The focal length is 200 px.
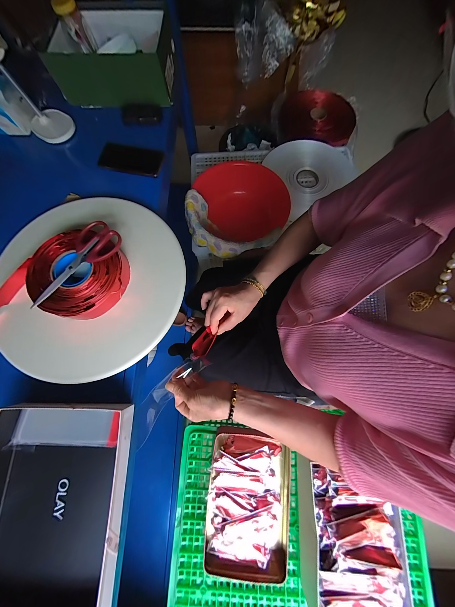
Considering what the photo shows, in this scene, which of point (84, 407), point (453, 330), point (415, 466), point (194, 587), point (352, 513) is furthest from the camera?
point (194, 587)

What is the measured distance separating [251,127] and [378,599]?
1.640m

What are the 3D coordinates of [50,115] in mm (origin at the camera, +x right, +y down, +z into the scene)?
(-507, -538, 573)

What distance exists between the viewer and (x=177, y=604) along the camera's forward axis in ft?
1.635

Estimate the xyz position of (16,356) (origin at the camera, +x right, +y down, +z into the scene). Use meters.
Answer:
(-0.407, 0.102, 0.386)

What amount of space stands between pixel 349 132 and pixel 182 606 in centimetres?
172.6

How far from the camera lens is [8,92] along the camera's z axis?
51.8cm

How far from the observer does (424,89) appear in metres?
1.405

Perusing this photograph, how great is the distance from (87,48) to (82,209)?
597mm

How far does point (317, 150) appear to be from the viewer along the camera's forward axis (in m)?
0.805

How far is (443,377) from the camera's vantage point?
0.159 m

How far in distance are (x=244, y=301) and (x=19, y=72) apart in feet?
2.955

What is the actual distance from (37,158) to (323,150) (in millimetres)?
1028

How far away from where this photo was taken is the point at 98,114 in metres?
0.581

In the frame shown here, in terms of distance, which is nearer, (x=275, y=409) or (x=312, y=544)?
(x=275, y=409)

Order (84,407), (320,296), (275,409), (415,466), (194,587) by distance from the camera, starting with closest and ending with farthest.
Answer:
(415,466), (320,296), (275,409), (84,407), (194,587)

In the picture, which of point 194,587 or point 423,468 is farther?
point 194,587

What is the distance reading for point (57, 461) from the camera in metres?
0.392

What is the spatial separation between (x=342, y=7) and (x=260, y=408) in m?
1.566

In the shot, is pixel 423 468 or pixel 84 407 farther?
pixel 84 407

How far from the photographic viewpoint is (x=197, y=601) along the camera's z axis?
19.74 inches

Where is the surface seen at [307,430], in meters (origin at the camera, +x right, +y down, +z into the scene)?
(0.119, 0.188, 0.296)

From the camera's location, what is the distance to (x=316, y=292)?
27.3 centimetres
